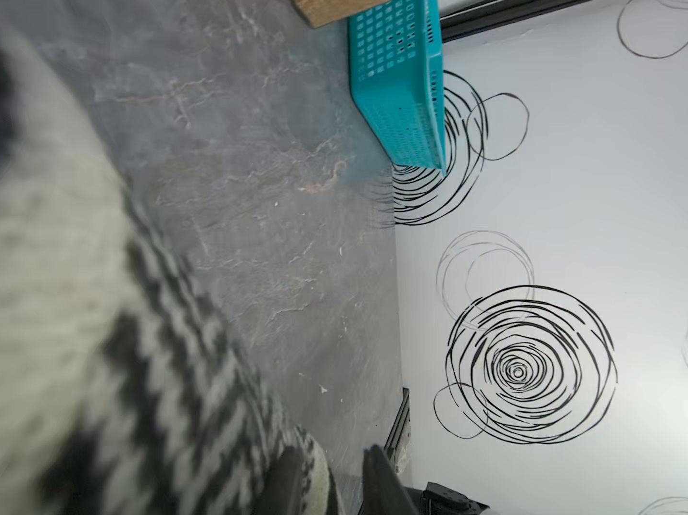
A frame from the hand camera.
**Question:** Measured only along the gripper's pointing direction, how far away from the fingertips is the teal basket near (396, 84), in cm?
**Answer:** 38.1 cm

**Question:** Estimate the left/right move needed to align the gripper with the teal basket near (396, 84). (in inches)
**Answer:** 3.1 in right

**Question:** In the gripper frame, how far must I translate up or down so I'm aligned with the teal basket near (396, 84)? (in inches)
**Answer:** 4.1 in up

